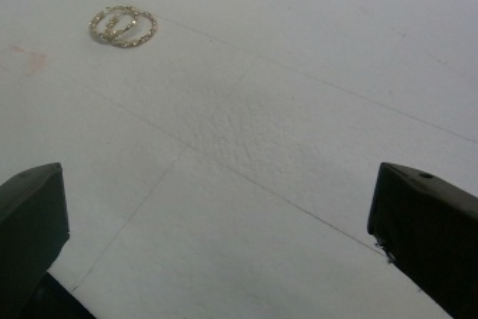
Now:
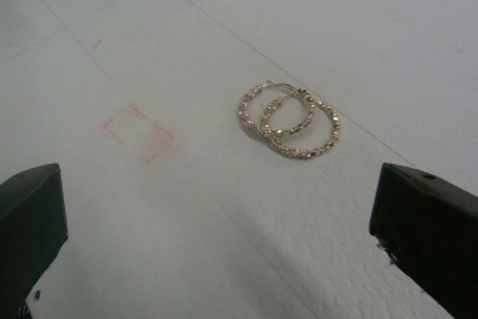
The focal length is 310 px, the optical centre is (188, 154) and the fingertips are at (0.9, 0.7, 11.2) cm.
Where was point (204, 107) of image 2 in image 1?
[65, 34]
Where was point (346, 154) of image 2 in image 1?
[162, 37]
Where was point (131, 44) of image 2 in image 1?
[3, 8]
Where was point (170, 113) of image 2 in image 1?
[40, 43]
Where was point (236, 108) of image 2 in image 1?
[87, 29]
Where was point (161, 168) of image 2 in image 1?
[39, 77]
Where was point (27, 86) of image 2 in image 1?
out of view
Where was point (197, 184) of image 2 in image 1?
[66, 78]
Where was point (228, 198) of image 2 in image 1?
[88, 80]
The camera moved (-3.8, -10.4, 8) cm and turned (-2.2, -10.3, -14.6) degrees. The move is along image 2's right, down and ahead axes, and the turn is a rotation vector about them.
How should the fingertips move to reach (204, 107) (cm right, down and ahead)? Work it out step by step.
In image 1: (65, 34)
Lens distortion: small
Corrected for the turn = (65, 34) rotated by (2.2, 10.3, 14.6) degrees = (158, 6)
Parallax in y = 6 − 107 = -101 px
Pixels from centre = 6 − 154 = -148 px
Depth = (focal length × move down − pixels from centre × move ahead) ÷ parallax = (310 × (-10.4) − (-148) × 8) ÷ (-101) = (-3224 − (-1184)) ÷ (-101) = -2040 ÷ (-101) = 20.2 cm
Right of the camera = (x − centre x) × depth ÷ focal length = (204 − 188) × 20.2 ÷ 310 = 1.0 cm
Down from the camera = (y − centre y) × depth ÷ focal length = (107 − 154) × 20.2 ÷ 310 = -3.1 cm
Offset = (right, down, depth) − fingertips = (1.0, -3.1, 20.2) − (0.9, 0.7, 11.2) = (0.1, -3.8, 9.0) cm
If I closed now, would that point be between the fingertips? no
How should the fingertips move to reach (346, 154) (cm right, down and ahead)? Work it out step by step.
In image 1: (162, 37)
Lens distortion: small
Corrected for the turn = (162, 37) rotated by (2.2, 10.3, 14.6) degrees = (250, 26)
Parallax in y = 26 − 154 = -128 px
Pixels from centre = 26 − 154 = -128 px
Depth = (focal length × move down − pixels from centre × move ahead) ÷ parallax = (310 × (-10.4) − (-128) × 8) ÷ (-128) = (-3224 − (-1024)) ÷ (-128) = -2200 ÷ (-128) = 17.2 cm
Right of the camera = (x − centre x) × depth ÷ focal length = (346 − 188) × 17.2 ÷ 310 = 8.8 cm
Down from the camera = (y − centre y) × depth ÷ focal length = (154 − 154) × 17.2 ÷ 310 = 0.0 cm
Offset = (right, down, depth) − fingertips = (8.8, 0.0, 17.2) − (0.9, 0.7, 11.2) = (7.9, -0.7, 6.0) cm
If I closed now, would that point be between the fingertips? no
